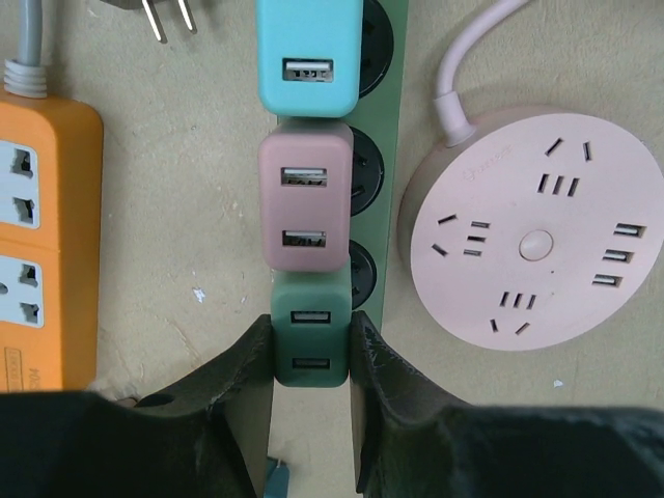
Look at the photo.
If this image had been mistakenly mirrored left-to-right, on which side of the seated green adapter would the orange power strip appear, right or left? right
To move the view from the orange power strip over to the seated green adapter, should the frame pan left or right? right
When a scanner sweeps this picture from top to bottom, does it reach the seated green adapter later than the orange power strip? yes
